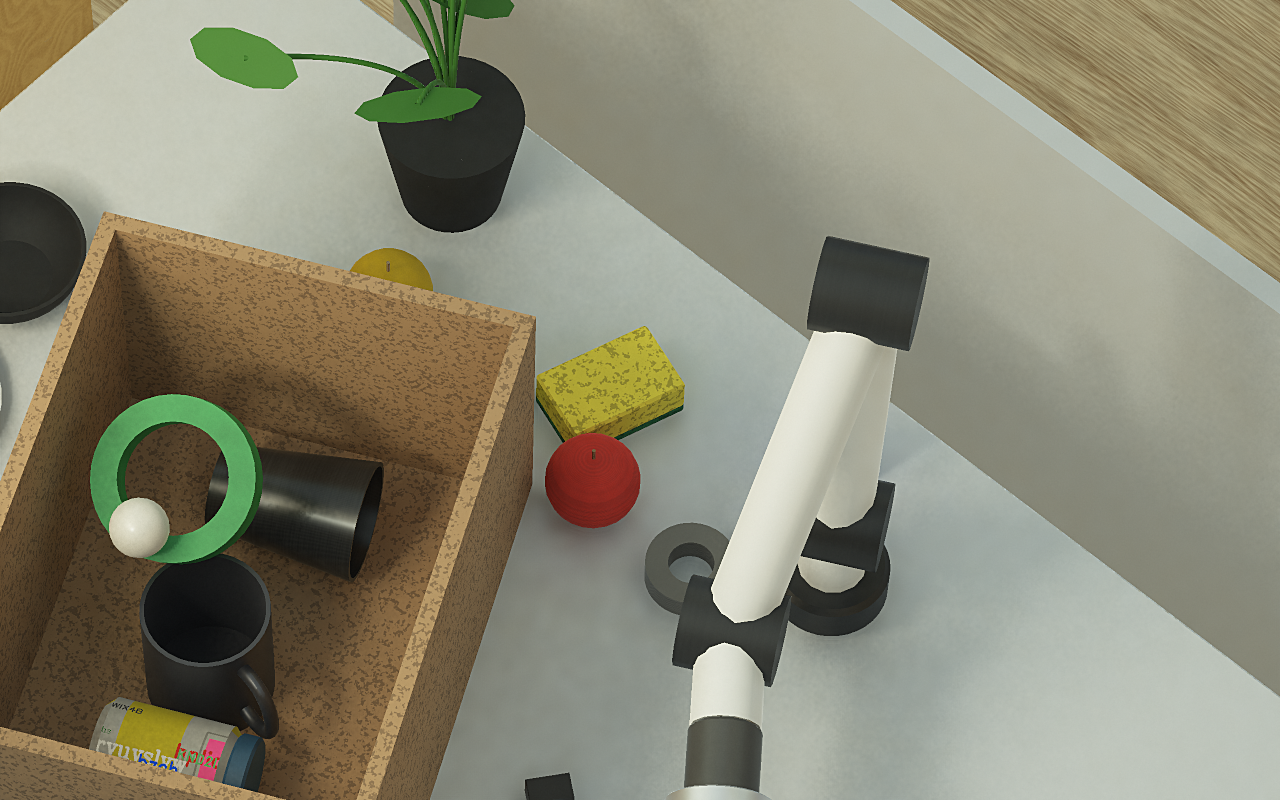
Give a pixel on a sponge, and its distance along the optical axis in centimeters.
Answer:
(611, 388), 385.8 centimeters

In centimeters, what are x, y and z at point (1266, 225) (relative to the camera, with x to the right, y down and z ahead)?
(53.8, -15.0, 475.7)

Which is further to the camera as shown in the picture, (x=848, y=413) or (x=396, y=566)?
(x=396, y=566)

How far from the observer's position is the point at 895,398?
4.299 meters

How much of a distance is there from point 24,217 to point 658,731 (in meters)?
0.602

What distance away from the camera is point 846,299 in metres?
3.514

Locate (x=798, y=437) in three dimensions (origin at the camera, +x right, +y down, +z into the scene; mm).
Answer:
(102, 24, 3569)

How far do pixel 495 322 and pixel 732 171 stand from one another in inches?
23.98

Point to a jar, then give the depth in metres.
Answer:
[180,743], 3.661 metres

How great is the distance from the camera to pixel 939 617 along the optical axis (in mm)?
3809

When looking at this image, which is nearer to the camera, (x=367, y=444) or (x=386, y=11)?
(x=367, y=444)

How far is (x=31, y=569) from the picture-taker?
12.111 ft

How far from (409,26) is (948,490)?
807mm

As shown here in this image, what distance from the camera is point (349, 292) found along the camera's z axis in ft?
12.078

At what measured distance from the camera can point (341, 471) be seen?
3.760 meters

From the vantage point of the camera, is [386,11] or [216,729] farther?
[386,11]

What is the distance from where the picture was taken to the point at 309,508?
375.0 centimetres

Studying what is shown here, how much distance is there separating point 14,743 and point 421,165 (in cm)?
59.3

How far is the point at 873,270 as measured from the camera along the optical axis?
3515 mm
